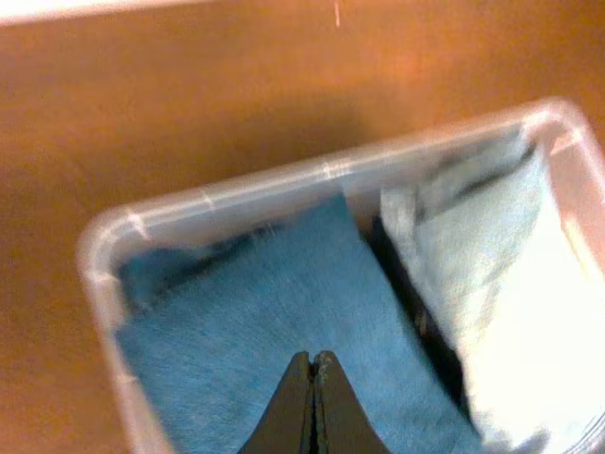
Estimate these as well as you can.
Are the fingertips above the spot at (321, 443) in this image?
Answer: Yes.
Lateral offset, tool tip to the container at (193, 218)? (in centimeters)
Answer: For the fingers to line up with the container, the hand should shift 7.6 centimetres to the left.
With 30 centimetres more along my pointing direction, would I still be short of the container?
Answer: No.
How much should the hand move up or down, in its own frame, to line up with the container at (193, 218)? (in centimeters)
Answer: The up/down move of the end effector in its own frame that lines it up with the container at (193, 218) is 3.3 centimetres down.
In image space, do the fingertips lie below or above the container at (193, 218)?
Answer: The fingertips appear below the container at (193, 218) in the picture.
